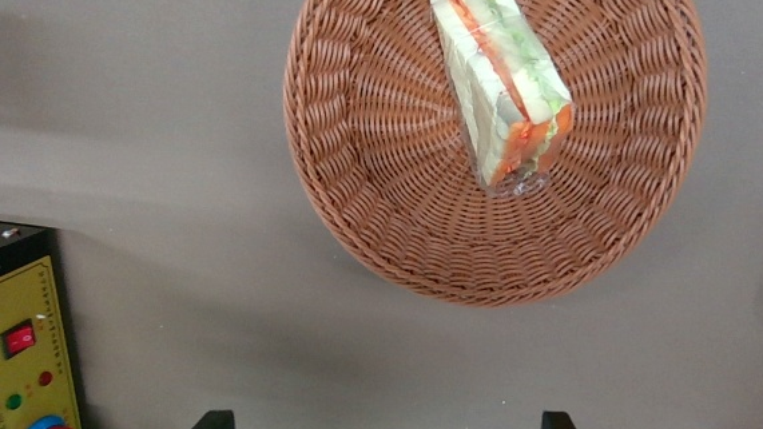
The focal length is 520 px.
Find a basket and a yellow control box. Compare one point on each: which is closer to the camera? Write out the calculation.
Basket: at (376, 153), depth ≈ 42.1 cm
Yellow control box: at (34, 368), depth ≈ 47.8 cm
Comparison: 42.1 < 47.8
Answer: basket
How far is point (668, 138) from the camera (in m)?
0.368
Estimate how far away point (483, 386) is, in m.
0.509
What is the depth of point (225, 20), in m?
0.410
